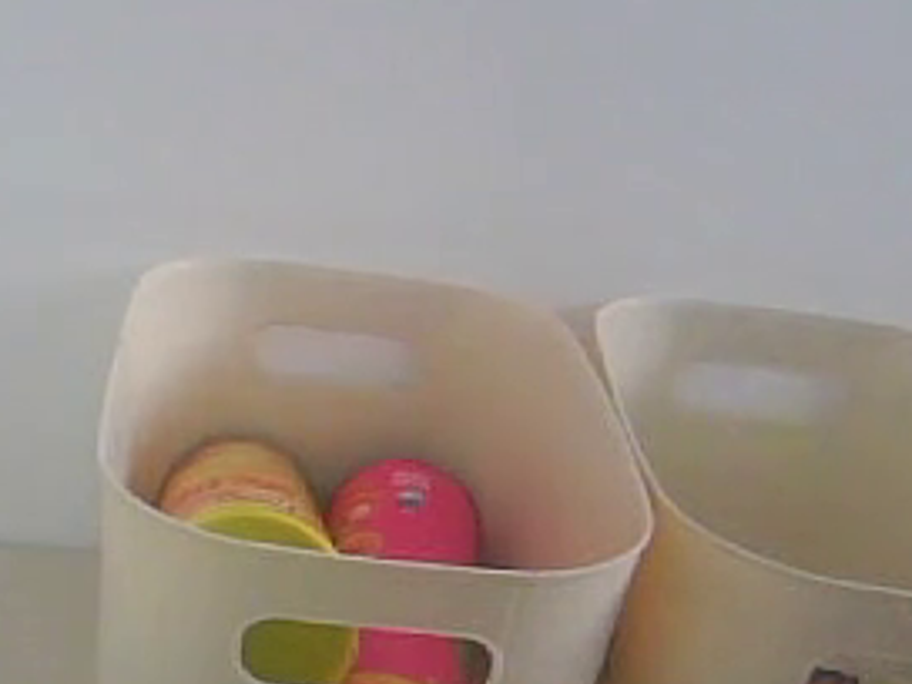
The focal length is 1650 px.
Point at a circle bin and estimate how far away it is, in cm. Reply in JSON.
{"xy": [340, 367], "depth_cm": 71.3}
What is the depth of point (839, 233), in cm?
70.2
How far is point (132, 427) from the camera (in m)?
0.605
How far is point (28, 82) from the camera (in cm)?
64.1
